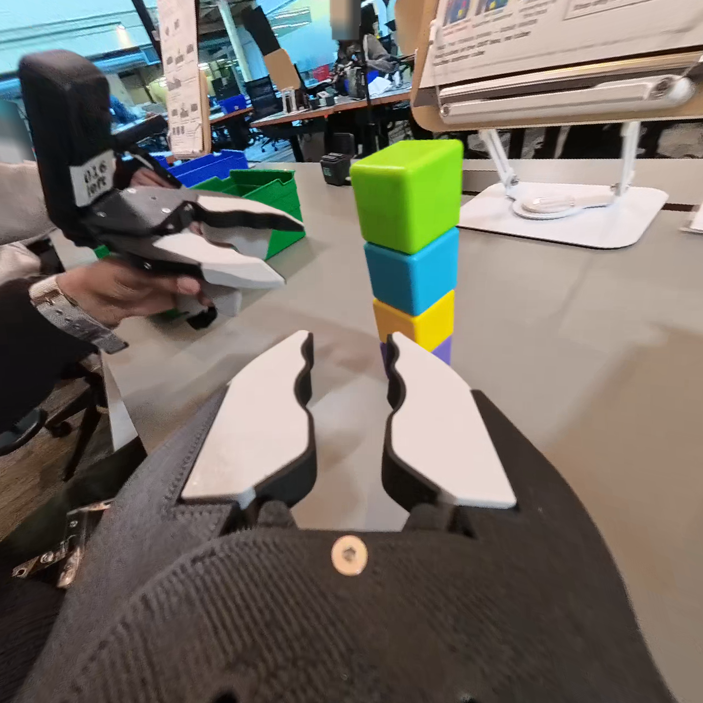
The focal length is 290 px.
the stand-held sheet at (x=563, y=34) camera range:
0.257 m.
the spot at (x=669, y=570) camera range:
0.143 m.
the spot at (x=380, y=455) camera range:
0.215 m.
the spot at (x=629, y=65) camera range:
0.234 m.
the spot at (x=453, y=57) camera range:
0.324 m.
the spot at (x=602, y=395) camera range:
0.211 m.
